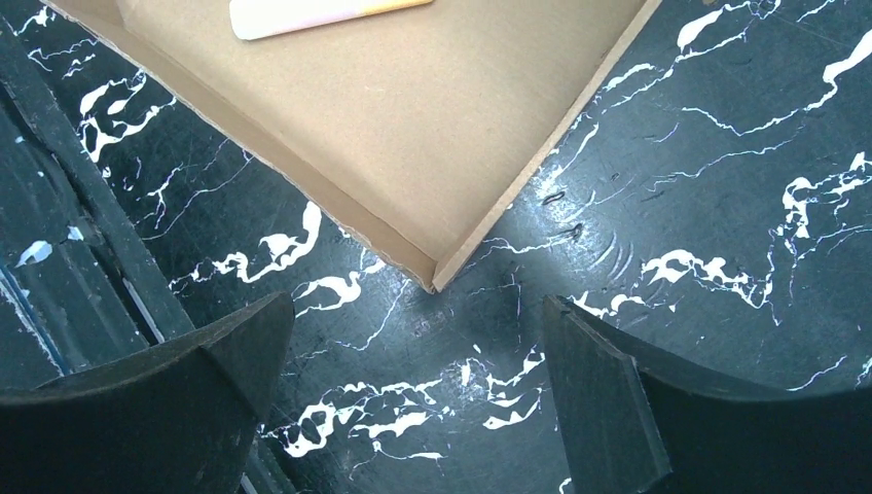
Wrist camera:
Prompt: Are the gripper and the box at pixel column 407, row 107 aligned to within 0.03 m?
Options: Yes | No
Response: Yes

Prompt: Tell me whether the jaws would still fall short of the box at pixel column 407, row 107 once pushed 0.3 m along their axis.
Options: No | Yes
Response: No

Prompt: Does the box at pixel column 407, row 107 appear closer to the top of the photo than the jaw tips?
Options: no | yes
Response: yes

